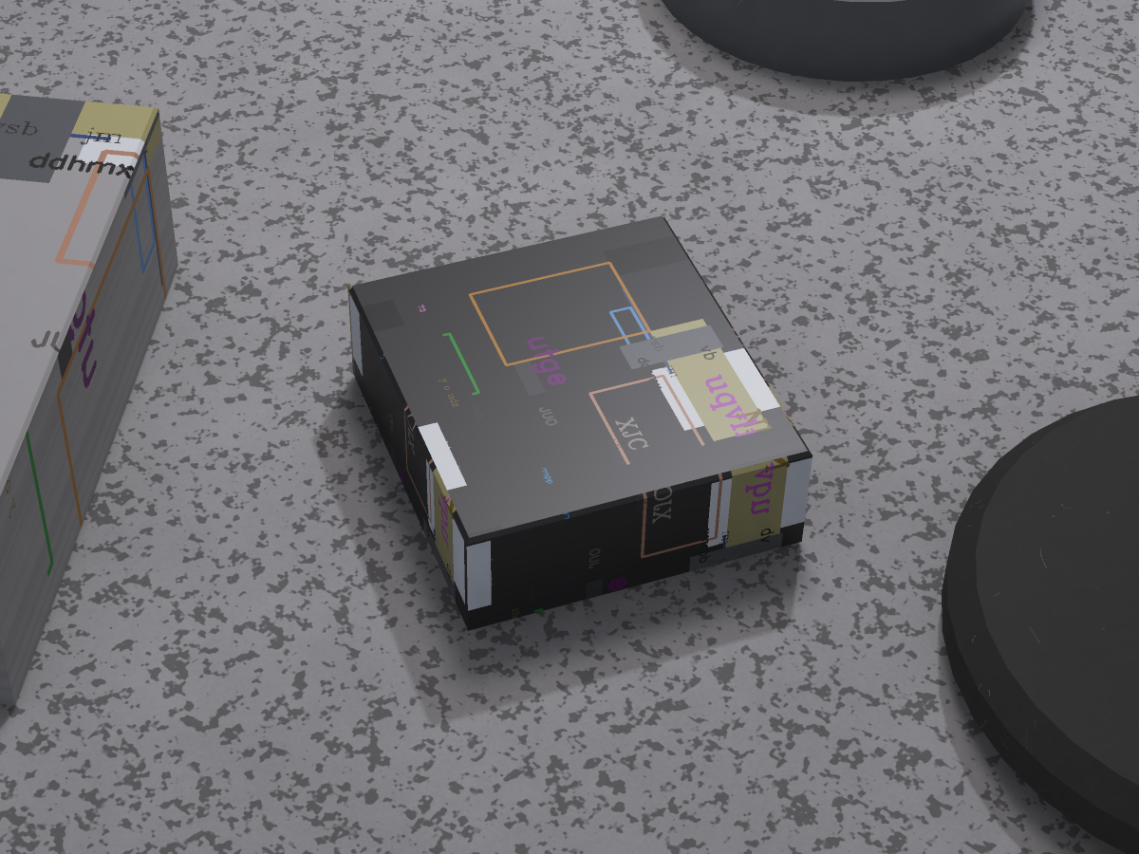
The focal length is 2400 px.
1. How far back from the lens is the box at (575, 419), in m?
It's about 0.480m away.
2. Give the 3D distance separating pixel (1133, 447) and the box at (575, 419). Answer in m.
roughly 0.115m
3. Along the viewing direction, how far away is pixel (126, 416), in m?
I'd estimate 0.516m.
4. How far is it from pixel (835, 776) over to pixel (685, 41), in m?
Close to 0.237m.
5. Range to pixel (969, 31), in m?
Maybe 0.608m.
